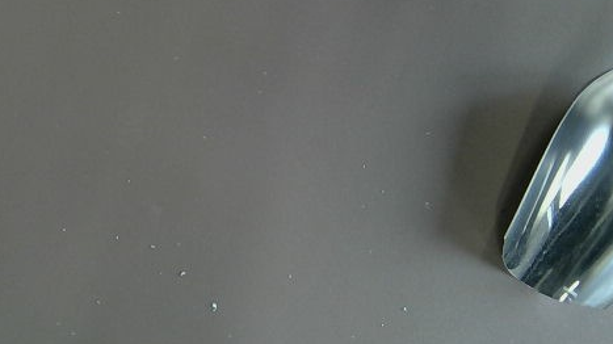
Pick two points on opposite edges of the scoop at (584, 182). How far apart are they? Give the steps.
Physical span ≈ 12.2 cm
Endpoints: (584, 88), (584, 305)
Span in pixels = 305 − 88 = 217 px
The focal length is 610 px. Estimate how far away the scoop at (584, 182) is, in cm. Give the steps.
Distance from the camera = focal length × physical span ÷ span in pixels = 610 × 12.2 ÷ 217 = 34.3 cm
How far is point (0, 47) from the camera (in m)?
0.381
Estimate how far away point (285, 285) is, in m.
0.364
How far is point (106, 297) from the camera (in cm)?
36.6
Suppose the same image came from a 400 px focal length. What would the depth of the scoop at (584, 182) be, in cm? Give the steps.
Distance from the camera = focal length × physical span ÷ span in pixels = 400 × 12.2 ÷ 217 = 22.5 cm
